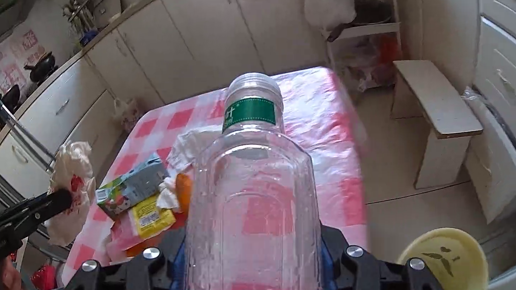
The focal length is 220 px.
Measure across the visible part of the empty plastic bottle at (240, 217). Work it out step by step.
Actual size: about 6.0 cm
Edge pixels: (187, 219), (319, 216)
Size in pixels = sqrt((319 - 187)^2 + (219 - 216)^2) = 132 px
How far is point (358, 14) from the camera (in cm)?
68.2
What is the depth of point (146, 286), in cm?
5.9
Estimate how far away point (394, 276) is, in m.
0.065
